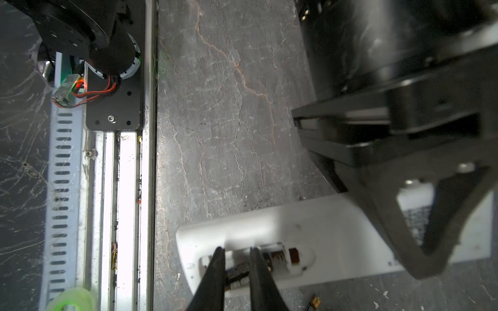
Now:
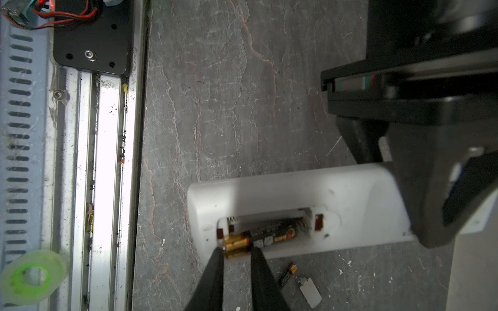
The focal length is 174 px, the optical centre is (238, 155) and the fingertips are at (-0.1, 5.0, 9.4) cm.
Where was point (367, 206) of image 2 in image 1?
[338, 235]
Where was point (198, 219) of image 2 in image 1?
[182, 259]
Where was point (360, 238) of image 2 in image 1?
[340, 270]
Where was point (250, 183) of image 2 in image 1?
[224, 222]
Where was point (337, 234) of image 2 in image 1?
[314, 267]
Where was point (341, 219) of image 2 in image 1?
[314, 252]
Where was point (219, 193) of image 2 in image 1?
[199, 234]
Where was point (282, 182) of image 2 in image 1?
[252, 220]
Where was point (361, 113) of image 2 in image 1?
[318, 150]
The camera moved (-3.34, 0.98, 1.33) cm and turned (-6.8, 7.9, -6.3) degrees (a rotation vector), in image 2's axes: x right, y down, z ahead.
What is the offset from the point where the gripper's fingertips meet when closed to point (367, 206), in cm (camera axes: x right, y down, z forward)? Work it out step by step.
In image 1: (338, 235)
Lens distortion: small
With the camera's turn undone = (338, 235) rotated by (6.8, -7.9, 6.3) degrees = (297, 215)
Disparity in x = 297 - 367 = -70 px
Pixels from centre = 297 - 238 = 59 px
Depth = (focal length * move right - pixels from centre * move ahead) / disparity = (174 * (-3.34) - 59 * 1.33) / (-70) = (-581.16 - 78.47) / (-70) = -659.63 / (-70) = 9.4 cm
Right of the camera ≈ 7.0 cm
Down from the camera ≈ 2.6 cm
Offset = (right, down, depth) - fingertips = (7.0, 2.6, 9.4) - (-0.1, 5.0, 9.4) = (7.1, -2.4, 0.0) cm
If I closed now, would that point be between the fingertips? no
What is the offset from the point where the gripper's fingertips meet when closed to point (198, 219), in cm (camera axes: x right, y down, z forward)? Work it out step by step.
In image 1: (182, 259)
Lens distortion: small
With the camera's turn undone = (182, 259) rotated by (6.8, -7.9, 6.3) degrees = (148, 230)
Disparity in x = 148 - 198 = -50 px
Pixels from centre = 148 - 238 = -90 px
Depth = (focal length * move right - pixels from centre * move ahead) / disparity = (174 * (-3.34) - (-90) * 1.33) / (-50) = (-581.16 - (-119.7)) / (-50) = -461.46 / (-50) = 9.2 cm
Right of the camera ≈ -2.1 cm
Down from the camera ≈ 3.2 cm
Offset = (right, down, depth) - fingertips = (-2.1, 3.2, 9.2) - (-0.1, 5.0, 9.4) = (-2.0, -1.8, -0.2) cm
If I closed now, would that point be between the fingertips? maybe
